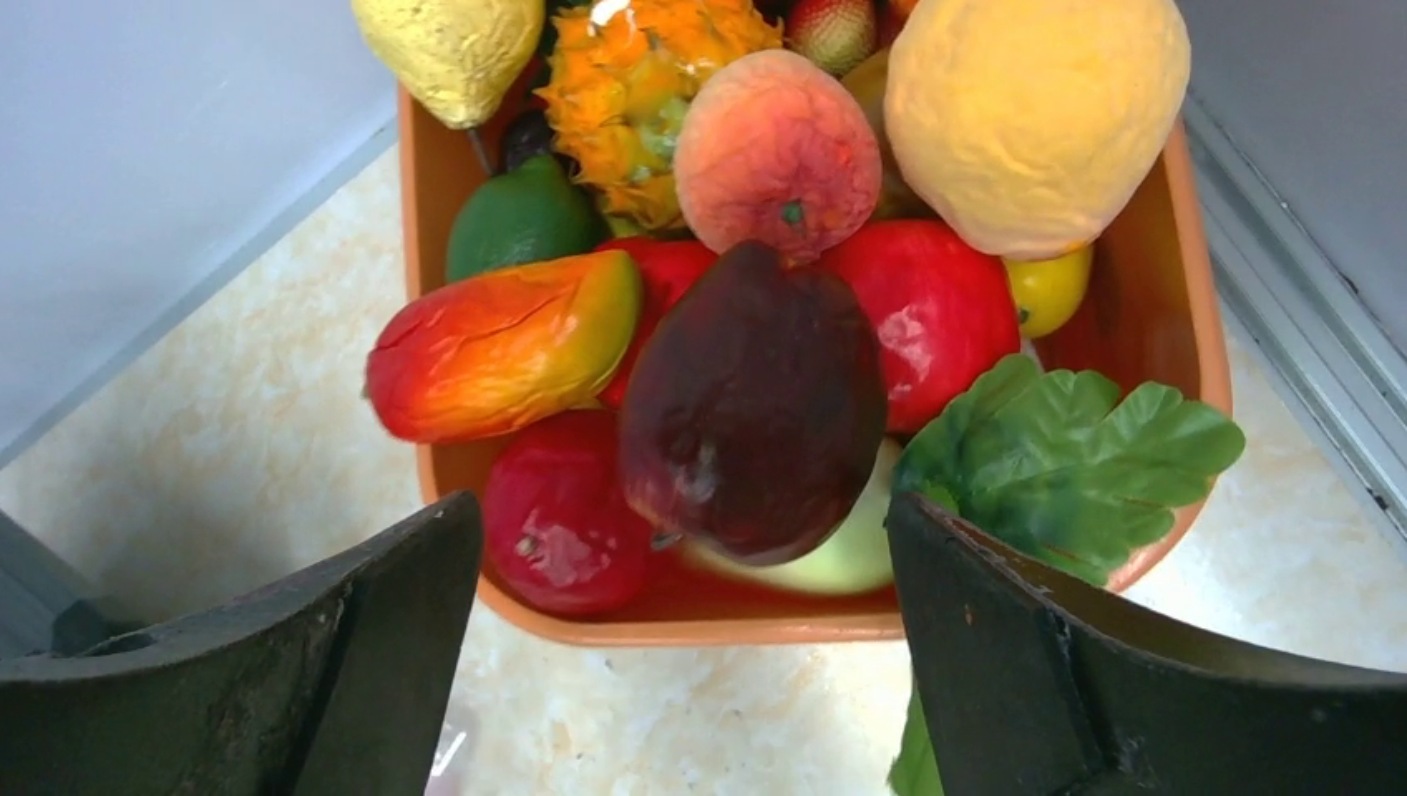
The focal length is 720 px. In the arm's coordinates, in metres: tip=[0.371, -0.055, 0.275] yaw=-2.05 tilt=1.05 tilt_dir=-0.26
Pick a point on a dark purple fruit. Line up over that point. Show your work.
Dark purple fruit: at (754, 405)
Where the gripper would land: (730, 502)
Offset right in the image ≈ 0.007 m
Offset up in the image ≈ 0.023 m
Image right, in the arm's axes = (cos(yaw), sin(yaw)) = (cos(-2.05), sin(-2.05)) = (-0.461, -0.887)
Image up, in the arm's axes = (-sin(yaw), cos(yaw)) = (0.887, -0.461)
Move = offset right × image right + offset up × image up = 0.007 × (-0.461, -0.887) + 0.023 × (0.887, -0.461) = (0.017, -0.017) m
New position = tip + move = (0.371, -0.055) + (0.017, -0.017) = (0.388, -0.072) m
Length of the move = √(0.017² + (-0.017)²) = 0.024 m
Lined up before moving (within 0.02 m)? 0.024 ≥ 0.02, so no
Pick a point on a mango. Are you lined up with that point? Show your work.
Mango: at (500, 349)
Where the gripper would land: (730, 502)
Offset right in the image ≈ -0.081 m
Offset up in the image ≈ 0.047 m
Image right, in the arm's axes = (cos(yaw), sin(yaw)) = (cos(-2.05), sin(-2.05)) = (-0.461, -0.887)
Image up, in the arm's axes = (-sin(yaw), cos(yaw)) = (0.887, -0.461)
Move = offset right × image right + offset up × image up = -0.081 × (-0.461, -0.887) + 0.047 × (0.887, -0.461) = (0.079, 0.050) m
New position = tip + move = (0.371, -0.055) + (0.079, 0.050) = (0.450, -0.005) m
Length of the move = √(0.079² + 0.050²) = 0.093 m
Lined up (within 0.02 m)? 0.093 ≥ 0.02, so no
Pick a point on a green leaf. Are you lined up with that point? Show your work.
Green leaf: at (1067, 465)
Where the gripper would land: (730, 502)
Offset right in the image ≈ 0.082 m
Offset up in the image ≈ 0.010 m
Image right, in the arm's axes = (cos(yaw), sin(yaw)) = (cos(-2.05), sin(-2.05)) = (-0.461, -0.887)
Image up, in the arm's axes = (-sin(yaw), cos(yaw)) = (0.887, -0.461)
Move = offset right × image right + offset up × image up = 0.082 × (-0.461, -0.887) + 0.010 × (0.887, -0.461) = (-0.029, -0.077) m
New position = tip + move = (0.371, -0.055) + (-0.029, -0.077) = (0.342, -0.132) m
Length of the move = √((-0.029)² + (-0.077)²) = 0.082 m
Lined up (within 0.02 m)? 0.082 ≥ 0.02, so no
